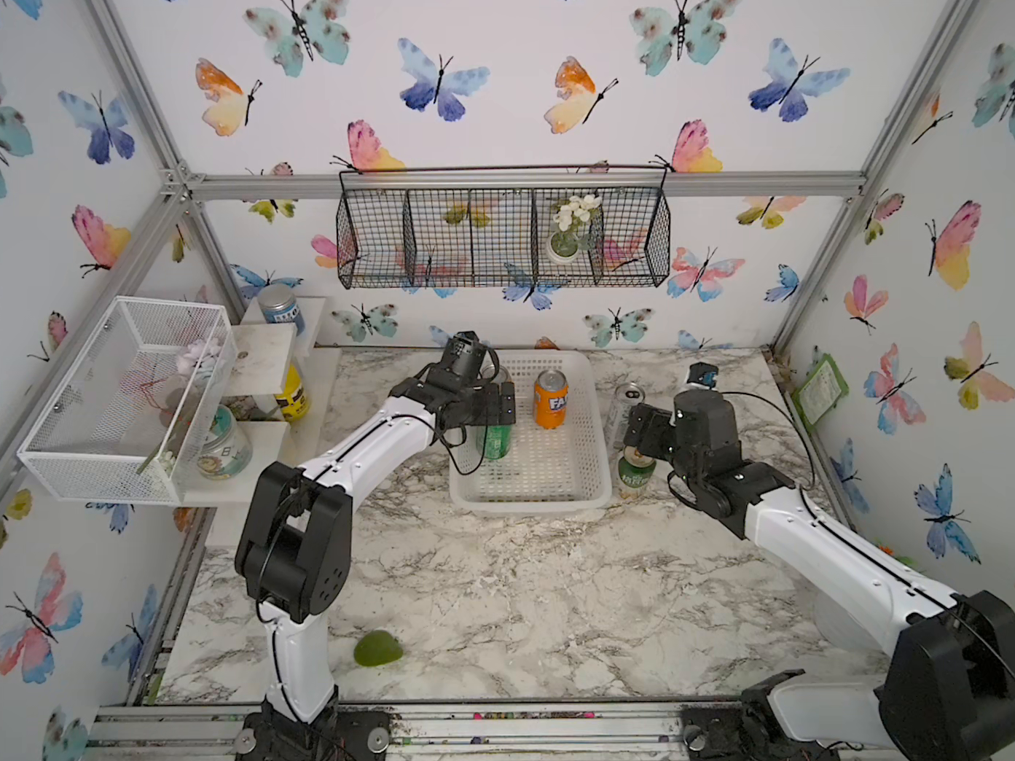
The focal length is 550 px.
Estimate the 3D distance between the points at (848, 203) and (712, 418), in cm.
64.2
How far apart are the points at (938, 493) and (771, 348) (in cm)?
50.1
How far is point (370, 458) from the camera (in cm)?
56.7
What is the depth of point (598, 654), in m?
0.831
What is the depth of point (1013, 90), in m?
0.701
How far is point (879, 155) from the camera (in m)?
0.906
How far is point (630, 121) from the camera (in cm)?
90.2
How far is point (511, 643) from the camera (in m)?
0.841
